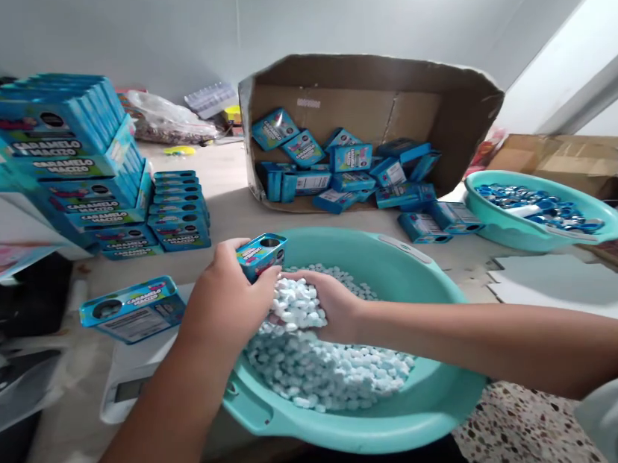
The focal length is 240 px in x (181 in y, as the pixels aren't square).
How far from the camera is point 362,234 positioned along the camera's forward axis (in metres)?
0.391

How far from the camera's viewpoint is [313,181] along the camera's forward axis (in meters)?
0.581

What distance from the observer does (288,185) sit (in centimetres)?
52.9

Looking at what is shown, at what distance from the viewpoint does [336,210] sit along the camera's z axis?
557 millimetres

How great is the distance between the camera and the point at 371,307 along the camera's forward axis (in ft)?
0.782

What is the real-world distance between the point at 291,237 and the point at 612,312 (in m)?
0.559

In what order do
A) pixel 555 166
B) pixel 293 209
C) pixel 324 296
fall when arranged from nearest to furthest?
pixel 324 296, pixel 293 209, pixel 555 166

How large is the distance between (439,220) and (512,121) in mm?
1482

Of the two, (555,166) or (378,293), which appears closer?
(378,293)

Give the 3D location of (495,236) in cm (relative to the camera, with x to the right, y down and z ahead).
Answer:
(42.9, 1.8, 58.4)

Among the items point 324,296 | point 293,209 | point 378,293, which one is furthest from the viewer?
point 293,209

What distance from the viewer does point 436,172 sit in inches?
26.71

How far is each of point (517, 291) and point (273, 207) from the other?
513mm

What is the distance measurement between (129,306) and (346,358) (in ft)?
0.859

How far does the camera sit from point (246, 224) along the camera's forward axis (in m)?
0.520

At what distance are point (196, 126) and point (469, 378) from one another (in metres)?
0.973

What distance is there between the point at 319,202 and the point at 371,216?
0.444ft

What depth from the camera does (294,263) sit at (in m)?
0.432

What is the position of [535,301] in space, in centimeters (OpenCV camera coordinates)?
(39.7, 16.5, 44.8)

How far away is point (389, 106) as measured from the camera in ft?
1.964

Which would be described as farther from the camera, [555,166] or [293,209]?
[555,166]

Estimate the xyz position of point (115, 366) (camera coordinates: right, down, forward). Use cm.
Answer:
(-21.9, 20.3, 25.0)
